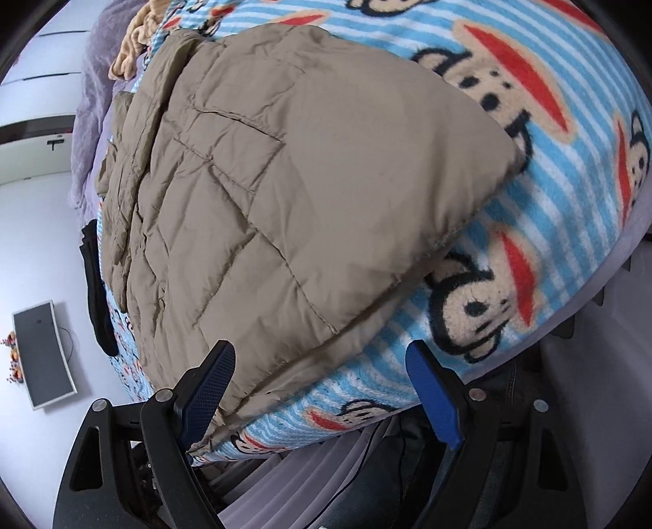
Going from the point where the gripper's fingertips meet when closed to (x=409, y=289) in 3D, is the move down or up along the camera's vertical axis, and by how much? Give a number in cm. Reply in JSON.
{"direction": "up", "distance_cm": 3.2}

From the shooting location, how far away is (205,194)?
6.13 inches

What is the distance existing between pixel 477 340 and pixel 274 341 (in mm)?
116

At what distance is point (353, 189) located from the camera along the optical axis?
0.094 m

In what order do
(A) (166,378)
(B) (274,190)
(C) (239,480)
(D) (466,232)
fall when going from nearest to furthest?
(D) (466,232) < (B) (274,190) < (A) (166,378) < (C) (239,480)

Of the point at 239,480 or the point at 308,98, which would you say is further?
the point at 239,480

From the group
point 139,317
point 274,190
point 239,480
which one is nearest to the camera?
point 274,190

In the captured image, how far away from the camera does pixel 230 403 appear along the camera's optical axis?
0.180m

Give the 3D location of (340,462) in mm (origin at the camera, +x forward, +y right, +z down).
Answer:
(735, 79, 676)

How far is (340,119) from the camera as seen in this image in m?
0.096

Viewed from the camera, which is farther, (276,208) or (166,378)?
(166,378)

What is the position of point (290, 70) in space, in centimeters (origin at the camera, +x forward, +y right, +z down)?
(11.5, -1.8, -12.9)

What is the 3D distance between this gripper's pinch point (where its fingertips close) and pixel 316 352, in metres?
0.006

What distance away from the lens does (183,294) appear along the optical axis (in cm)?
18.8

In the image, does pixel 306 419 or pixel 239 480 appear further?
pixel 239 480

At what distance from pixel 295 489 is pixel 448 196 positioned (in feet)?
3.203

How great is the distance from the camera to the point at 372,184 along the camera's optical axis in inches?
3.42

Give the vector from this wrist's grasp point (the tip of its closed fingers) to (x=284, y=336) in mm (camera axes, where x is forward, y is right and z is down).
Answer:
(3, -20, -5)

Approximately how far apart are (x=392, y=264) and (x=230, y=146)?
13.0 centimetres

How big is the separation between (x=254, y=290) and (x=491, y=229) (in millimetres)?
130

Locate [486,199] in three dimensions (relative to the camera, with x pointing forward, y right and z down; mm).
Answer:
(65, 54, -25)

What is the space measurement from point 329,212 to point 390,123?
46 mm

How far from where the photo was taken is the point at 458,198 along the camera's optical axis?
0.068 meters

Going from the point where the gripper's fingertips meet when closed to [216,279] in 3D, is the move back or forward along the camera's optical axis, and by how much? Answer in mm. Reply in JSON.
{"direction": "forward", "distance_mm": 28}

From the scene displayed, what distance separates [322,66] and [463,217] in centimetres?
10.9

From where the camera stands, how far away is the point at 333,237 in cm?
10.5

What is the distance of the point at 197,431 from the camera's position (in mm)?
68
